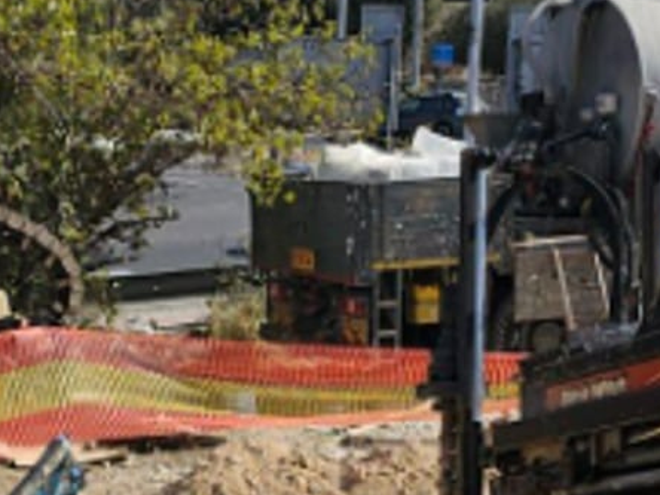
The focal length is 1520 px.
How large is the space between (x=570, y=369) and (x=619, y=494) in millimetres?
422

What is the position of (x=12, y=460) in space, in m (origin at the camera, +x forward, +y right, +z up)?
(9.17, -1.94, -1.31)

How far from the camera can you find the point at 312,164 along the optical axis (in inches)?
526

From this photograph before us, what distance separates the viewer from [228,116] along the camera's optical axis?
12.2 m

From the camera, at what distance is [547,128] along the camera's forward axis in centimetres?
1355

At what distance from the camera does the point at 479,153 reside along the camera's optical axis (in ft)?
18.0

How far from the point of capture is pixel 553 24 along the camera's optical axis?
1397 centimetres

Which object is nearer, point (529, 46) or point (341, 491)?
point (341, 491)

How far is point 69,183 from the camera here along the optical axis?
40.0 feet

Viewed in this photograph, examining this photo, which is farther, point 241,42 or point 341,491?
point 241,42

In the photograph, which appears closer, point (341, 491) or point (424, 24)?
point (341, 491)

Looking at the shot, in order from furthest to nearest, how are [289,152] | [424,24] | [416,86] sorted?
[424,24] > [416,86] > [289,152]

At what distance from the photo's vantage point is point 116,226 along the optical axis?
12833mm

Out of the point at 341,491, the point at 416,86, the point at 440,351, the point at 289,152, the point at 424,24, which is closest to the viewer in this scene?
the point at 440,351

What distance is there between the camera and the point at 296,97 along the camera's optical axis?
41.7 ft

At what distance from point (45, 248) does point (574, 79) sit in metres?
5.00

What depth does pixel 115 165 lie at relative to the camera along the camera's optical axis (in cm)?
1235

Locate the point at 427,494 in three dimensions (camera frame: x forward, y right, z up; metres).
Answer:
(8.53, 0.53, -1.36)

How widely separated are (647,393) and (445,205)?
329 inches

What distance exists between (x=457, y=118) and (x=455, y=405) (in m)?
29.1

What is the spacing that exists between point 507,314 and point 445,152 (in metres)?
2.36

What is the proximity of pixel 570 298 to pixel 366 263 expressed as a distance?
516 centimetres

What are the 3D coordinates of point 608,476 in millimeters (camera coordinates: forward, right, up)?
(4955, 869, -723)
